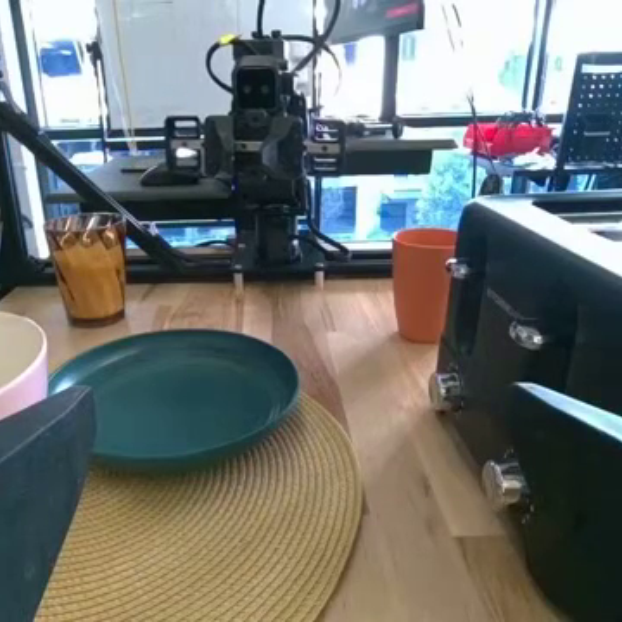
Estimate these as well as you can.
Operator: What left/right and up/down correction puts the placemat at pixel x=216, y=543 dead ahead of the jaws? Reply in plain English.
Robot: 1.3 inches to the left and 7.0 inches down.
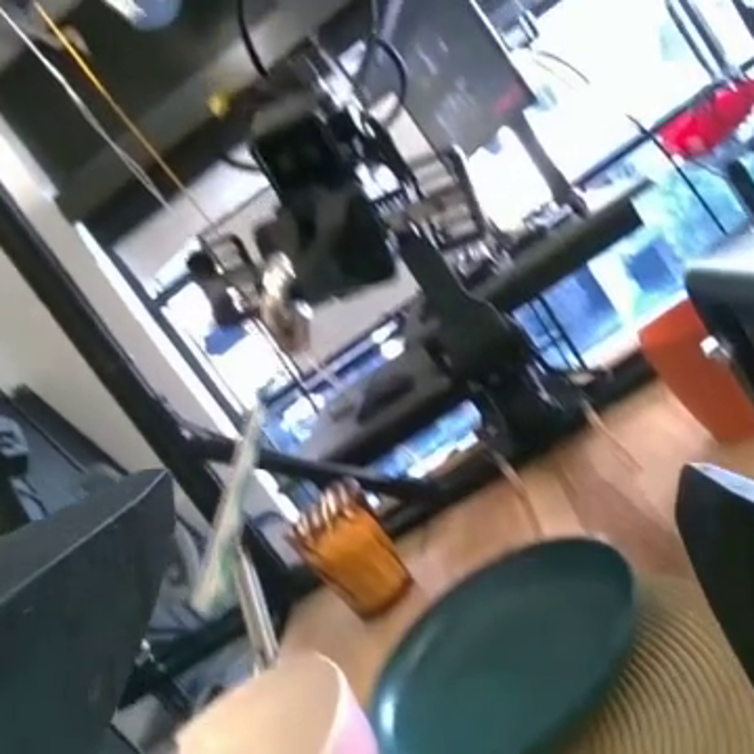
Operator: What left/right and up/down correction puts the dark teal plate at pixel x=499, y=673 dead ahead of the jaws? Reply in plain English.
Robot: 3.0 inches to the right and 11.0 inches down.
